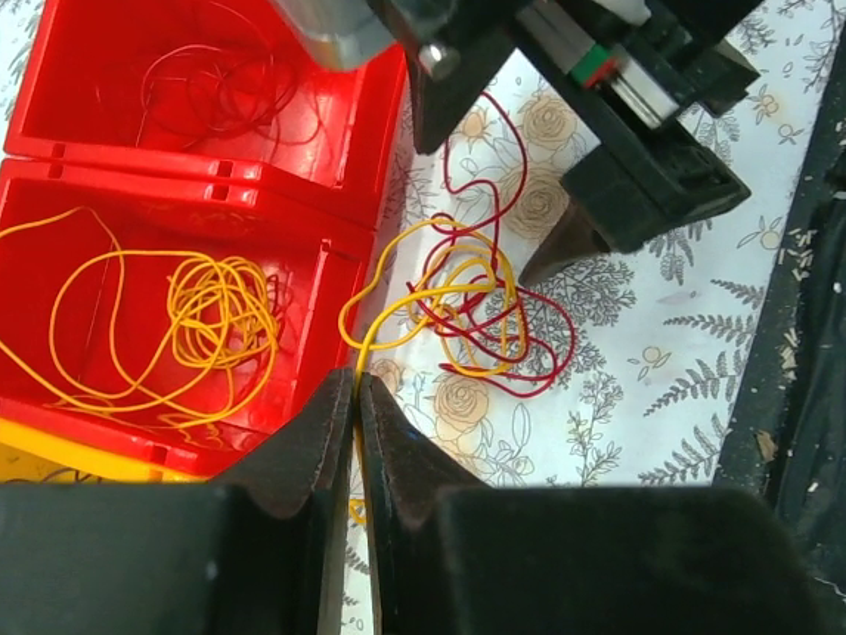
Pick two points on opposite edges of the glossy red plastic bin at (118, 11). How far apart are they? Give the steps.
Physical size ~ 18.0 cm
Opposite edges: (37, 38), (396, 111)
Apparent size = sqrt((396 - 37)**2 + (111 - 38)**2) = 366 px
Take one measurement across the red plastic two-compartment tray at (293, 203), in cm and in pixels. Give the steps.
Physical size ~ 18.1 cm
Opposite edges: (6, 161), (369, 257)
Apparent size = sqrt((369 - 6)**2 + (257 - 161)**2) = 375 px
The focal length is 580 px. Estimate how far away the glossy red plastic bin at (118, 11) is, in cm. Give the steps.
Depth = focal length * physical size / apparent size = 580 * 18.0 / 366 = 28.5 cm
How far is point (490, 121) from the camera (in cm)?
30.0
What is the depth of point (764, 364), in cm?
26.3
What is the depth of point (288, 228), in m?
0.257
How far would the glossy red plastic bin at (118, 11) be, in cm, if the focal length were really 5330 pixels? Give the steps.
Depth = focal length * physical size / apparent size = 5330 * 18.0 / 366 = 262.1 cm
